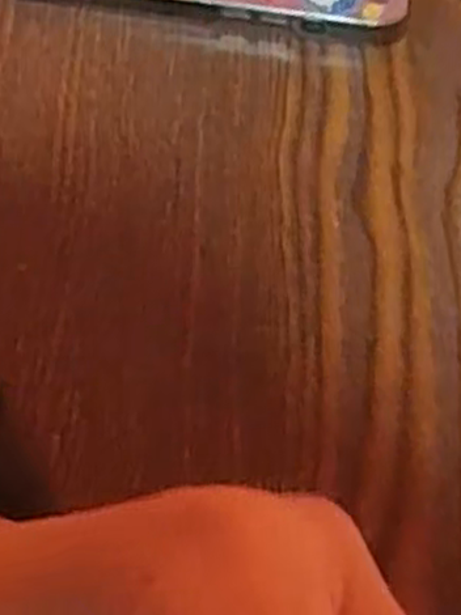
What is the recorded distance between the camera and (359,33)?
1.079 feet

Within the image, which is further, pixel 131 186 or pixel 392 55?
pixel 392 55

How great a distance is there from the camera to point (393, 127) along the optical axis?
12.09 inches

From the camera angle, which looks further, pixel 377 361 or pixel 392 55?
pixel 392 55

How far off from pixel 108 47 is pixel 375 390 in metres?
0.148

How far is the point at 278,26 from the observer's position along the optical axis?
328mm

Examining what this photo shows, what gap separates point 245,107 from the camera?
12.20 inches

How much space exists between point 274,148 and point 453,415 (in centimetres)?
10.2

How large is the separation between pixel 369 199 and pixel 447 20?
0.291 ft

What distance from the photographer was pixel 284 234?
28.2 cm

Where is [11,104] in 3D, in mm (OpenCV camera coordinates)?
(-70, -65, 313)

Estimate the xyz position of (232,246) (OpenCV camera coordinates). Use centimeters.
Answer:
(0.1, -1.8, 28.4)

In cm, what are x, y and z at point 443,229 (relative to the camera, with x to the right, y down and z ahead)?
(6.2, -2.2, 28.2)

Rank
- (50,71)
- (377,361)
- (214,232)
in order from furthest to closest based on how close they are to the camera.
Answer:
(50,71) > (214,232) > (377,361)

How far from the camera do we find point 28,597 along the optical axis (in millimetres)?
113

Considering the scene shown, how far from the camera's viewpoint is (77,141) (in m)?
0.304

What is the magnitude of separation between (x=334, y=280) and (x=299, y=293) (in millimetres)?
10

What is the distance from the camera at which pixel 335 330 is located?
0.263 metres

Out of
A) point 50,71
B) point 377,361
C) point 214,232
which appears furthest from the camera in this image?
point 50,71

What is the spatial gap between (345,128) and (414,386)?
0.095m

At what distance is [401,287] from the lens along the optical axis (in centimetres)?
26.8

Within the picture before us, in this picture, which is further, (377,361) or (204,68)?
(204,68)
